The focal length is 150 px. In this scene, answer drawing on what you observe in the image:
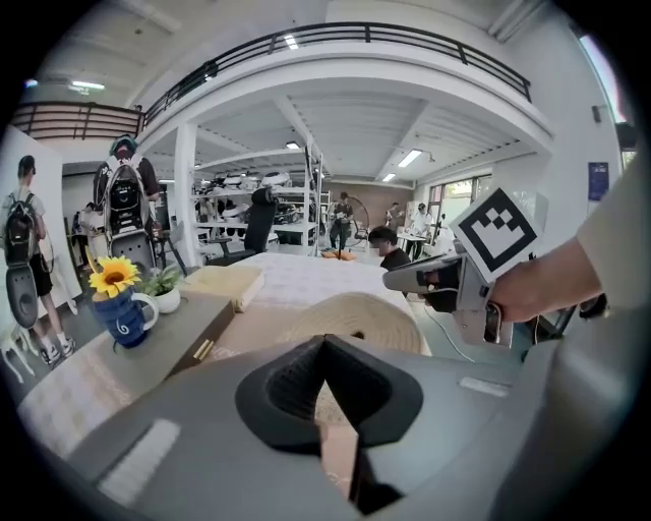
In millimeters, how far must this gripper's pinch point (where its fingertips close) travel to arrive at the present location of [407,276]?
120

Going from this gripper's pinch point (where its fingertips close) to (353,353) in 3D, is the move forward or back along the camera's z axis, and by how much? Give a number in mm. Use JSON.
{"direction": "back", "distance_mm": 32}

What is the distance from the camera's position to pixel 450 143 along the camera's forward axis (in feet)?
7.182

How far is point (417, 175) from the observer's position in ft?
14.051

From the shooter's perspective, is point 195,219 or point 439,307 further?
point 195,219

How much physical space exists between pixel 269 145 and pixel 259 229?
10.961ft

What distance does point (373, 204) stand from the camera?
483.6 cm

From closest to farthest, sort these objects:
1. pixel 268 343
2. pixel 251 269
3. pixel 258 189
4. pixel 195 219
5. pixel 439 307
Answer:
1. pixel 439 307
2. pixel 268 343
3. pixel 251 269
4. pixel 258 189
5. pixel 195 219

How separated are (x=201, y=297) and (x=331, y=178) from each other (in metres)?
5.378

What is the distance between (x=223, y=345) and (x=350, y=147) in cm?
432.5

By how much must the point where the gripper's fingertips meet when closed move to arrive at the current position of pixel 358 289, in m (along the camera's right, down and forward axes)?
(0.095, 0.041, 0.350)

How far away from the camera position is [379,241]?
1.313 metres

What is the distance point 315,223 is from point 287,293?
1.828 meters

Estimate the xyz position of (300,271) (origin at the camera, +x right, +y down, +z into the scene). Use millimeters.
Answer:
(-92, 47, 576)

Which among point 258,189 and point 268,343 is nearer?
point 268,343

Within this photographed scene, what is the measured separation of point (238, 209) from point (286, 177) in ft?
2.794

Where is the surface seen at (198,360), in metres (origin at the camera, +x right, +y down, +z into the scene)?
(-0.194, 0.157, 0.170)

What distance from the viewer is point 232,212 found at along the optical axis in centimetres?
191.8

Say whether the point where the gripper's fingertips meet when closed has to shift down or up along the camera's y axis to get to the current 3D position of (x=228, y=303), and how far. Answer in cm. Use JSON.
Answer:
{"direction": "down", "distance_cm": 3.9}

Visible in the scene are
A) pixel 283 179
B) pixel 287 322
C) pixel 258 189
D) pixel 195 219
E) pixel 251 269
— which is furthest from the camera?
pixel 195 219

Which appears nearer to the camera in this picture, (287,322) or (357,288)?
(287,322)

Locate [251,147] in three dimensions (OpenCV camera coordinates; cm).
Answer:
(-191.5, -293.6, 327.8)

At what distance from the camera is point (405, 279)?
18.0 cm

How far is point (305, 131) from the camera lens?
2.438 meters

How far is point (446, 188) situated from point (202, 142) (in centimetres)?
701.1

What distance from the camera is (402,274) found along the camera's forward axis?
184 mm

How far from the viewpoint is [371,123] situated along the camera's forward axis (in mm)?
2170
